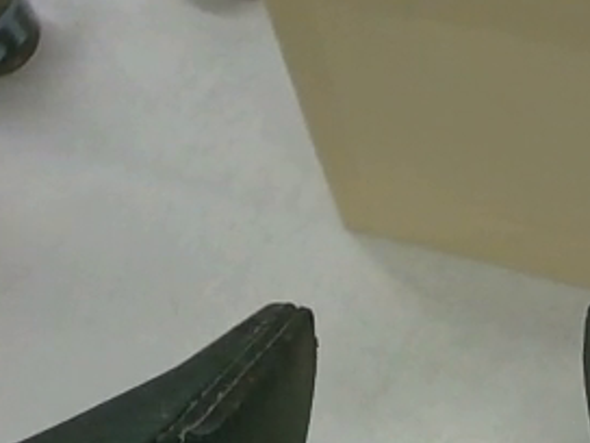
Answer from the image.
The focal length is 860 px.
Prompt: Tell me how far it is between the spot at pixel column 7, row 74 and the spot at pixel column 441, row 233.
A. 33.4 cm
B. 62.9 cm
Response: A

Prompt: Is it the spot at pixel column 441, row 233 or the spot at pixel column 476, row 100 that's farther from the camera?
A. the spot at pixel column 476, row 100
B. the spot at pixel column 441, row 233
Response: B

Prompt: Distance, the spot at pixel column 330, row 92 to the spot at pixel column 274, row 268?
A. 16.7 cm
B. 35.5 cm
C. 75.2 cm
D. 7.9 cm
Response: A

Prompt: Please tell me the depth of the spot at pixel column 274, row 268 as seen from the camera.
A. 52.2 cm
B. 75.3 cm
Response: A

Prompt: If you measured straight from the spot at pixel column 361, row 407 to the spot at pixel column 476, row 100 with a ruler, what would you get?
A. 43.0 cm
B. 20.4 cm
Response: B

